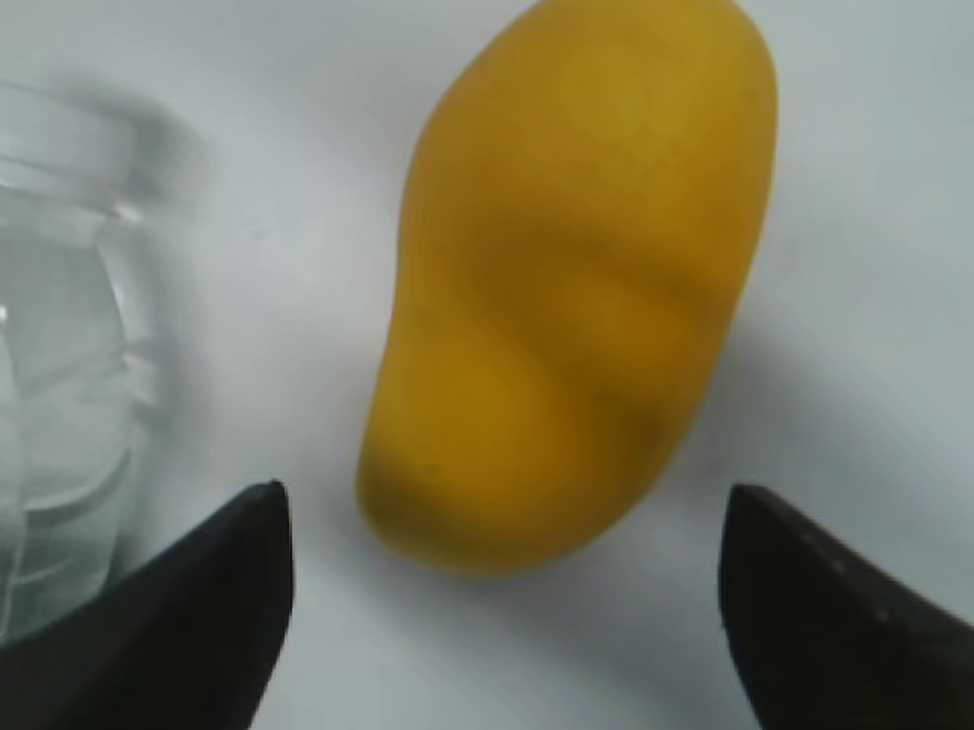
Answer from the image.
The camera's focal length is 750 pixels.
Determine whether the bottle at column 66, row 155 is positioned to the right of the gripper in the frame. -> No.
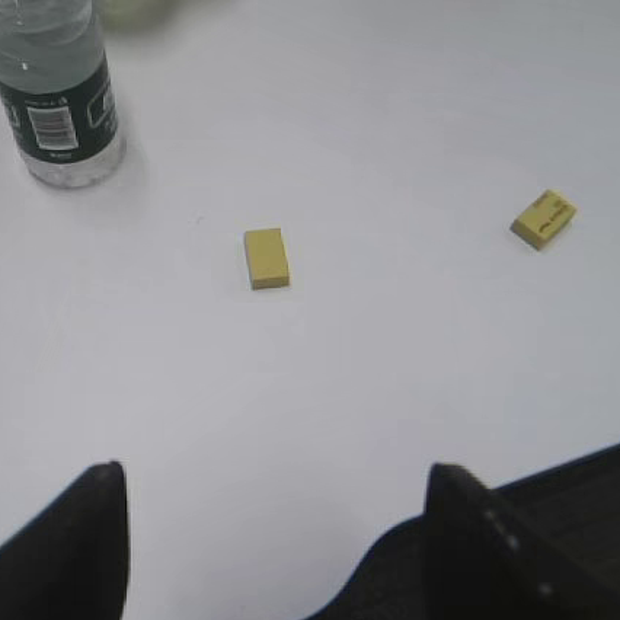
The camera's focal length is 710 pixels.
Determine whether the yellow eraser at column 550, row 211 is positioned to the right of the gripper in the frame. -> Yes.
